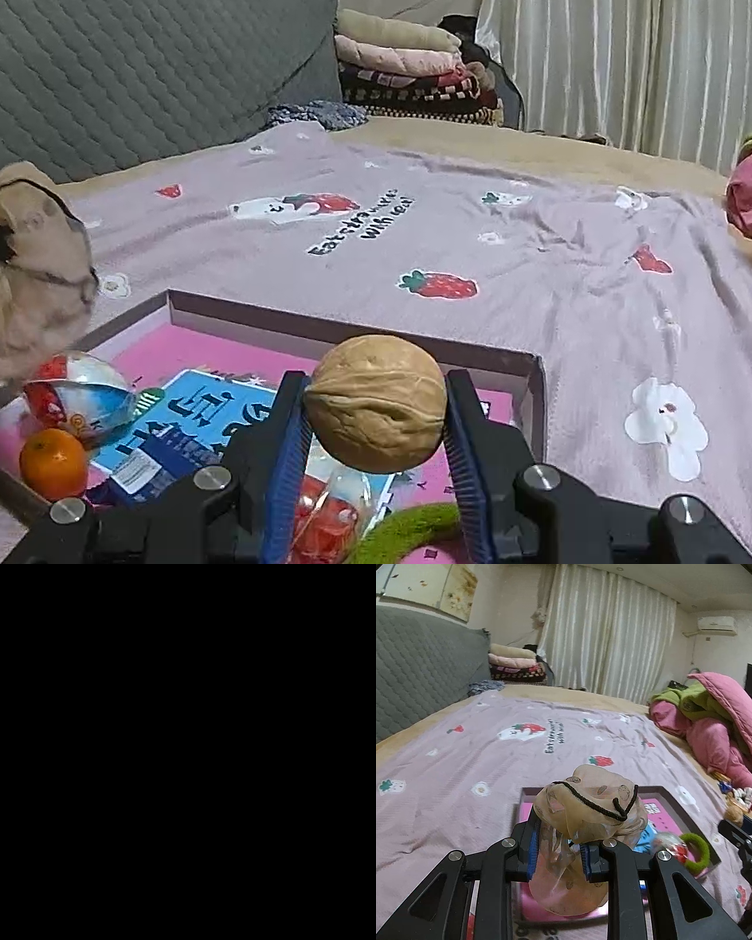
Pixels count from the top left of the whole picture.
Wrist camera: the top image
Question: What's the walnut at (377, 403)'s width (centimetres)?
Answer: about 3.1 centimetres

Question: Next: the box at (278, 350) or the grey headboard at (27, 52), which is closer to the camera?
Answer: the box

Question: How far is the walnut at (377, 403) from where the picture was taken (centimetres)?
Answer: about 9.8 centimetres

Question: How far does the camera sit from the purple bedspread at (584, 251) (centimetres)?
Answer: about 56.7 centimetres

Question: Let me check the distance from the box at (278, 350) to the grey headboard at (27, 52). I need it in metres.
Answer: about 0.782 metres

